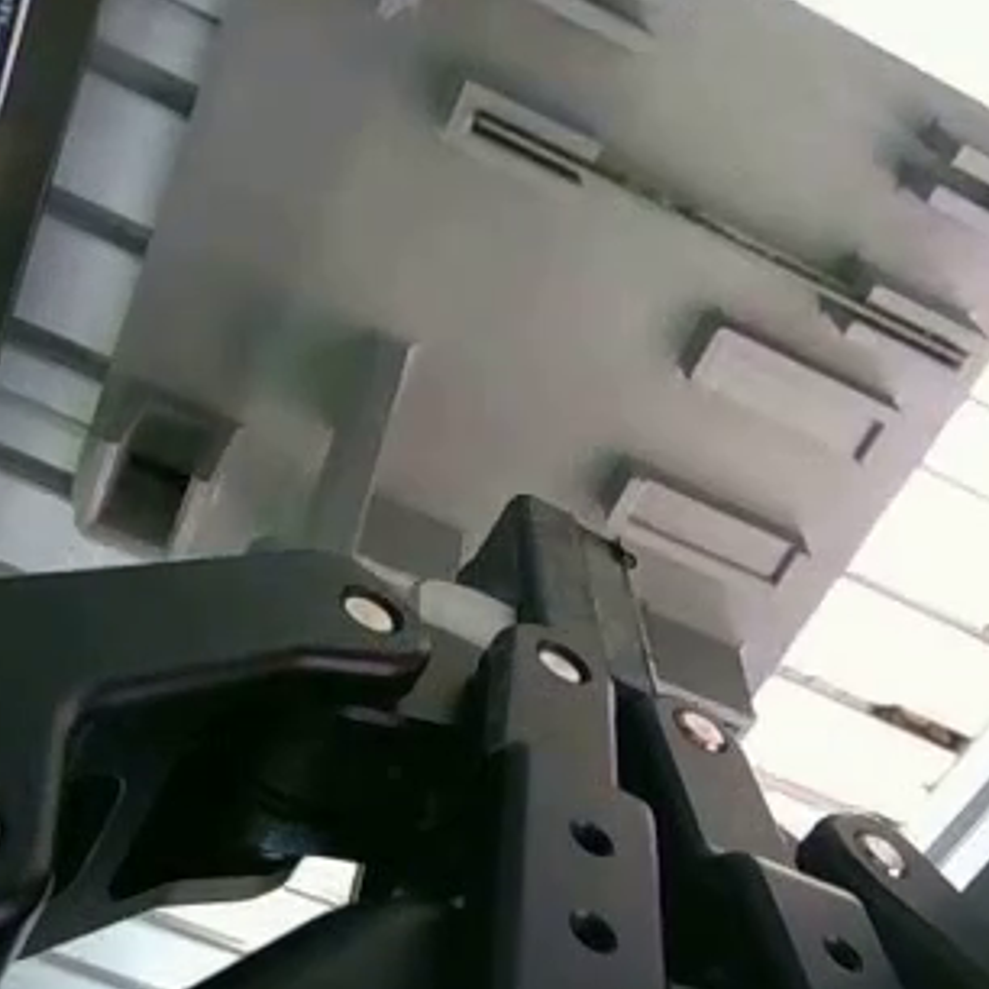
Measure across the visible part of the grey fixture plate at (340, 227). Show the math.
Real size ≈ 21.5 cm
Edges: (186, 148), (949, 414)
Apparent size = √((949 − 186)² + (414 − 148)²) = 808 px
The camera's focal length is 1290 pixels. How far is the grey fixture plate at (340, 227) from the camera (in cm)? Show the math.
Distance = focal length × real size ÷ apparent size = 1290 × 21.5 ÷ 808 = 34.3 cm
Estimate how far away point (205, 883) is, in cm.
11.3
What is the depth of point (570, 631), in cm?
14.0
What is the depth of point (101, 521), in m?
0.341
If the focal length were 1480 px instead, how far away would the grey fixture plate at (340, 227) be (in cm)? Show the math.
Distance = focal length × real size ÷ apparent size = 1480 × 21.5 ÷ 808 = 39.4 cm
